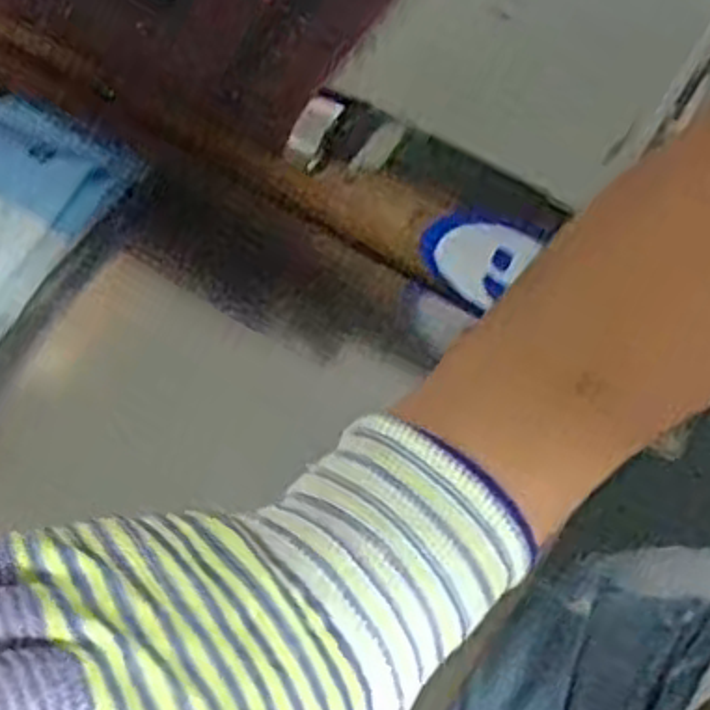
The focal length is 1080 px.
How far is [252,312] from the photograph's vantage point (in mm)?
567

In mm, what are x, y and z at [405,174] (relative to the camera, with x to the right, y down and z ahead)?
(19, -74, 467)

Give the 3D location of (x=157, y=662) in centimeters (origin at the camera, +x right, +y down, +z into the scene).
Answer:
(-3.9, 6.0, 20.5)

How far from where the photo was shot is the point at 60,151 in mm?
475

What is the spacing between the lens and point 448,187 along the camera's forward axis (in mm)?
466

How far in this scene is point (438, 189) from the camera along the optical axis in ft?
1.536

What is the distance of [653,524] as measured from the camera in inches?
27.05

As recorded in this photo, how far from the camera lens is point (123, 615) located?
0.211 m

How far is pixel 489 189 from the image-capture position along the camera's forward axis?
458mm

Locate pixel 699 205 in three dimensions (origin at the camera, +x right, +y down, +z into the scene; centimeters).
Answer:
(10.0, -4.3, 34.1)

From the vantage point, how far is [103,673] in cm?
20.0

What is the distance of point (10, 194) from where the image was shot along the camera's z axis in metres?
0.454
